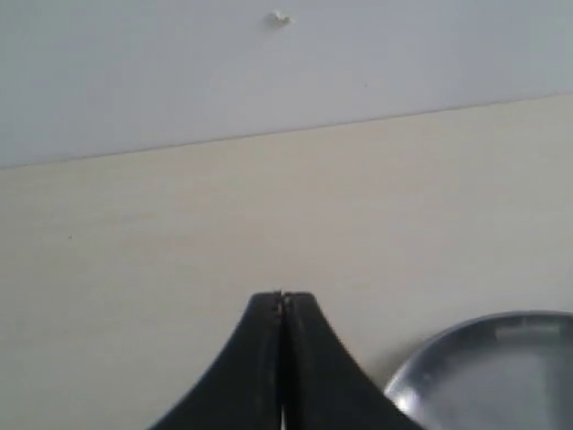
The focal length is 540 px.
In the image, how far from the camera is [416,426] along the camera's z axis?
72mm

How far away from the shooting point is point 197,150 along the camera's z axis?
1.789ft

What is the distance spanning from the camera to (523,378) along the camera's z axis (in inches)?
14.07

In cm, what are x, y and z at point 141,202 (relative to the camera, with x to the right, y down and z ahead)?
(-13.1, -1.2, 49.1)

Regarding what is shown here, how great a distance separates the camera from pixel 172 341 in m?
0.384

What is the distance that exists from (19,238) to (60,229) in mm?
33

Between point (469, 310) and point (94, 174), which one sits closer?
point (469, 310)

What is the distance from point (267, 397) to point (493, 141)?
52.3 centimetres

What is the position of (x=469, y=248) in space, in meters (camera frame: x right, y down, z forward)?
(0.146, 0.027, 0.442)

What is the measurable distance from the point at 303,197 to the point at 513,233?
0.178 meters

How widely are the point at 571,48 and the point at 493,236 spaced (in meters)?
0.250

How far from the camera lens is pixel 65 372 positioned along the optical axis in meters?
0.368

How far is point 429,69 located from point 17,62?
1.252 ft

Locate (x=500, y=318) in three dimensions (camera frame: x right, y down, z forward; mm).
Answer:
(144, 69, 376)

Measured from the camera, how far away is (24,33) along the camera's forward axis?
43.9 centimetres

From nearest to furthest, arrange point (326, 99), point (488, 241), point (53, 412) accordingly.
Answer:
point (53, 412)
point (488, 241)
point (326, 99)

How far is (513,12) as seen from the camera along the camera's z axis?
1.698 ft

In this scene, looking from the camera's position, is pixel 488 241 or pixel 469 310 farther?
pixel 488 241

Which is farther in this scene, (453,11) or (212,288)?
(453,11)

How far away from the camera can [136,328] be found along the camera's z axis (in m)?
0.392

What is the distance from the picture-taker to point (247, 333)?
97mm

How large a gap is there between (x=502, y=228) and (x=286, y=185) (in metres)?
0.188

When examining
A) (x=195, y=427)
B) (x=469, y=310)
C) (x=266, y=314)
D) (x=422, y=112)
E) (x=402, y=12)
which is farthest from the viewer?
(x=422, y=112)
